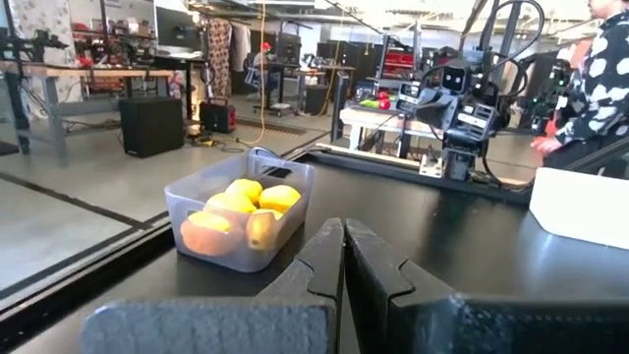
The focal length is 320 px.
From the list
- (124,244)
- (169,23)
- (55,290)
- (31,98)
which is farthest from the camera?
(169,23)

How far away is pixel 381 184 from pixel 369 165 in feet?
0.30

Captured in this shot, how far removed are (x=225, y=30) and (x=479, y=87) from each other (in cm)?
449.9

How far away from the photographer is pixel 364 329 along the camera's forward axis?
79 millimetres

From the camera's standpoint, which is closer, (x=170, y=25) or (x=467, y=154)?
(x=467, y=154)

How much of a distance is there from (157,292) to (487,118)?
0.52 m

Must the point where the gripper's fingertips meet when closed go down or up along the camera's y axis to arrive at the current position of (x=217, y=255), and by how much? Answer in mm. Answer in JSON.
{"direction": "down", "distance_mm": 67}

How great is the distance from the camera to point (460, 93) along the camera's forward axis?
546 mm

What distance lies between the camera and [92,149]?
3223 millimetres

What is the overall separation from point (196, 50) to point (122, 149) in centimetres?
164.6

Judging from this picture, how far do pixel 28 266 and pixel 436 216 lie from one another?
1.89m

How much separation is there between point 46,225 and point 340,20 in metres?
4.29

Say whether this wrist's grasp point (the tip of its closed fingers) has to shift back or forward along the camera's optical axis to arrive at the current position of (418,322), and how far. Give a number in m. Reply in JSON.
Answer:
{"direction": "back", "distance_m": 0.061}

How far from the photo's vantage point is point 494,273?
1.327 feet

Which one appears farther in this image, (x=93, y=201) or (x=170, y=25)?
(x=170, y=25)

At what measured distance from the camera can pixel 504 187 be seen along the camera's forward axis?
0.68 metres

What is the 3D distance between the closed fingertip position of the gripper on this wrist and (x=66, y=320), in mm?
300

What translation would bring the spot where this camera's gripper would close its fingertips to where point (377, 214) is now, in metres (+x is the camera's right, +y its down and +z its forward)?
(0.093, 0.040, 0.428)

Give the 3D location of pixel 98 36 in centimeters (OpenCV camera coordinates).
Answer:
(-251.0, -164.6, 363.1)

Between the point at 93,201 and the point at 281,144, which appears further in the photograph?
the point at 281,144

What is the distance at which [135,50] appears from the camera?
11.837 ft

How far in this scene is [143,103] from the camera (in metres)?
3.08

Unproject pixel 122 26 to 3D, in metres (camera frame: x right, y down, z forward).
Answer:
(-2.426, -1.919, 3.937)

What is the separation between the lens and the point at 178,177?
9.000 ft

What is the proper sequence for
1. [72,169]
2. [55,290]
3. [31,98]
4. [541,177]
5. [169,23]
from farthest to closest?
1. [169,23]
2. [31,98]
3. [72,169]
4. [541,177]
5. [55,290]

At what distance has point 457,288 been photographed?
14.51 inches

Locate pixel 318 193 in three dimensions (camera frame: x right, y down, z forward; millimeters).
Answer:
(4, 25, 603)
